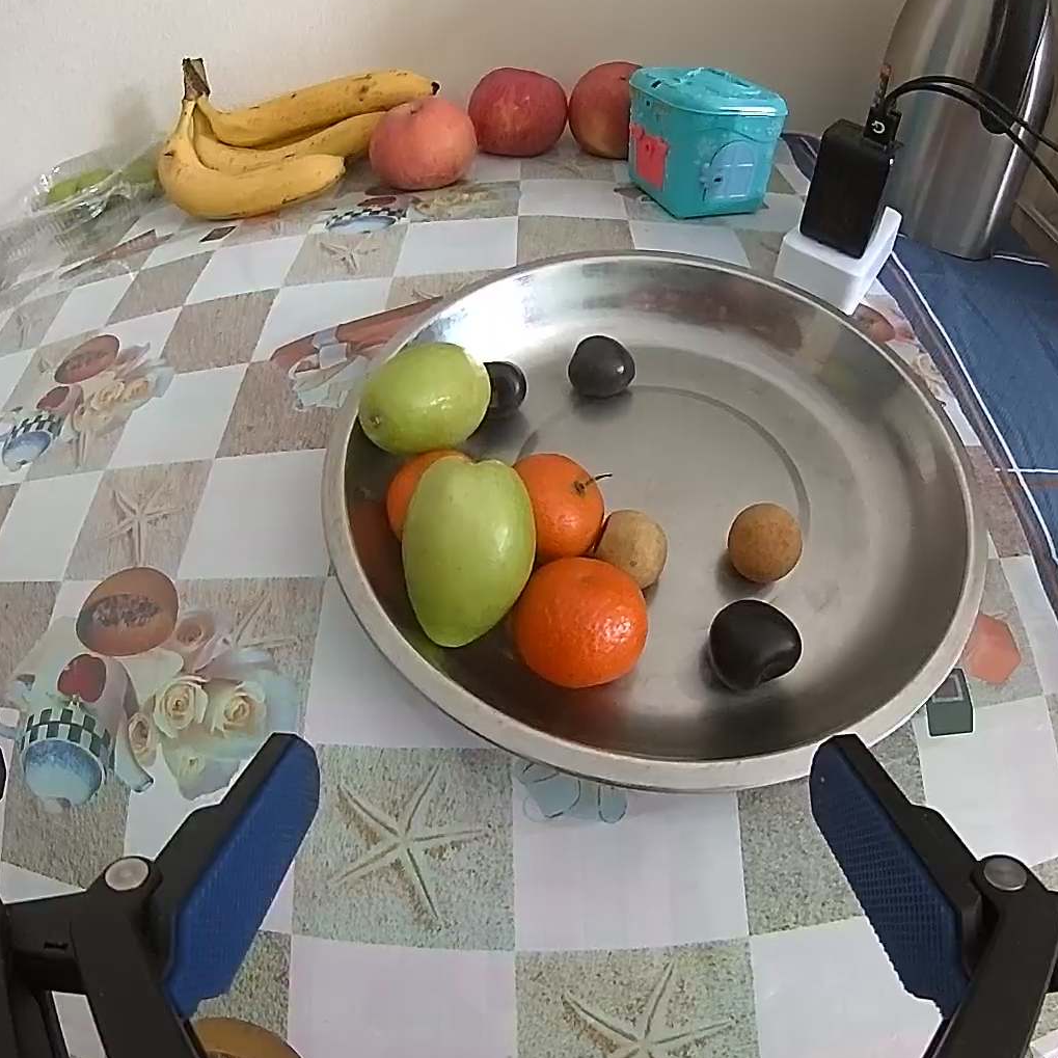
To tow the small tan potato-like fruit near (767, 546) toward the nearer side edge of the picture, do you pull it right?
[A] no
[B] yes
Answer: B
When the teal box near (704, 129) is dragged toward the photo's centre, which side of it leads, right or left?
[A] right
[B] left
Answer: B
